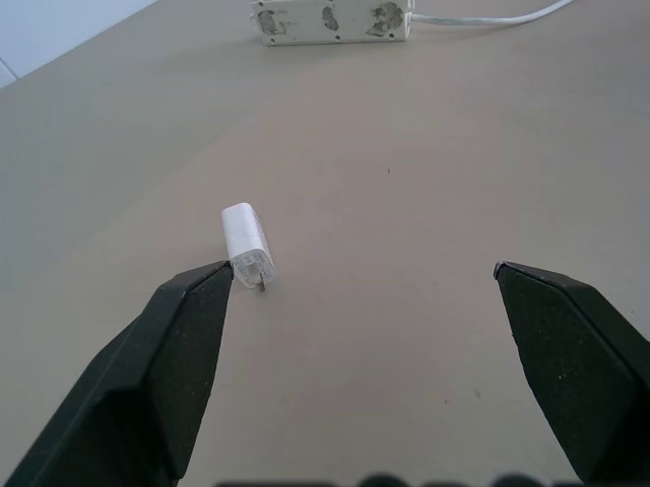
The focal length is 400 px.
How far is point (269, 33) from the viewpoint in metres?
0.443

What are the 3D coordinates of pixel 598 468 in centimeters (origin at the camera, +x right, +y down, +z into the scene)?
(4.6, 3.7, 6.6)

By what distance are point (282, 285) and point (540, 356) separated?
7.20 inches

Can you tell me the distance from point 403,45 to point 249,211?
0.868 ft

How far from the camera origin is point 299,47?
1.417 feet

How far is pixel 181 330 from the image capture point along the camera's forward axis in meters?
0.069

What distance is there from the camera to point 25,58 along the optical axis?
0.543m

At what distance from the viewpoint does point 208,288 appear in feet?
0.276

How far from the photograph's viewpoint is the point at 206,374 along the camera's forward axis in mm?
82

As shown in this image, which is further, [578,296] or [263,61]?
[263,61]

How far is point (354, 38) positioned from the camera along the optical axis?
42.1cm

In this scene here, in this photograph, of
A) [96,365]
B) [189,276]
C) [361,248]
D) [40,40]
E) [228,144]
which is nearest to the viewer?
[96,365]

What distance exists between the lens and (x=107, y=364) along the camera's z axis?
6.0 cm

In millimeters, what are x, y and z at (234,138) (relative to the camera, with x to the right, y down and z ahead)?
(-82, -96, 358)

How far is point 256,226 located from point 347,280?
0.210 feet

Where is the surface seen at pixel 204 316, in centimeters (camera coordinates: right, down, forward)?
(-2.4, 1.4, 8.1)

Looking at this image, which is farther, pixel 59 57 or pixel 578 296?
pixel 59 57

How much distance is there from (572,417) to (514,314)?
0.088 ft

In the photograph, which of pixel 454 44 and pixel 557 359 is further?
pixel 454 44

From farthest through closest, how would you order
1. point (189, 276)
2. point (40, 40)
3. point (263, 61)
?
point (40, 40) > point (263, 61) > point (189, 276)

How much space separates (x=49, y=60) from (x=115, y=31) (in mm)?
100

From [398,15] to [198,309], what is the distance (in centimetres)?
40.9

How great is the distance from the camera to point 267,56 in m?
0.434
